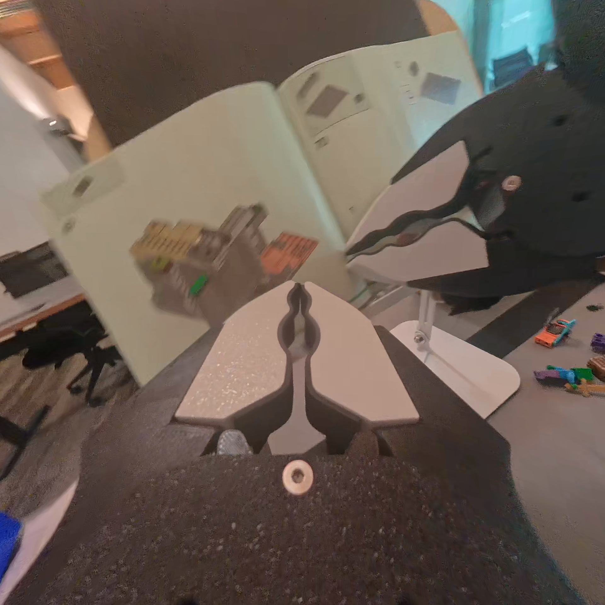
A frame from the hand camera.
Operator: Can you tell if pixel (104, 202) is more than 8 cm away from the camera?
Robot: Yes.
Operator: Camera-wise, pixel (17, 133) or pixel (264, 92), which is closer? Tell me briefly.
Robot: Pretty sure it's pixel (264, 92).
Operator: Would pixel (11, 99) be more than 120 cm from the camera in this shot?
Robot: Yes.
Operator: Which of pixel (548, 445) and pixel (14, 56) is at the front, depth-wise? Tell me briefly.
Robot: Pixel (548, 445) is in front.
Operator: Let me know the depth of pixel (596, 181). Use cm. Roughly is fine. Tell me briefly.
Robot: Depth: 9 cm.
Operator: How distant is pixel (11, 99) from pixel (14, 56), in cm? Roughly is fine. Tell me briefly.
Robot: Somewhere around 135 cm.
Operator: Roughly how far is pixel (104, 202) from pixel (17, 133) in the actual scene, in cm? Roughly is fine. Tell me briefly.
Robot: Roughly 454 cm.
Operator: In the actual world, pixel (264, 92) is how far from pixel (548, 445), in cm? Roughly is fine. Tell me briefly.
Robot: 38 cm
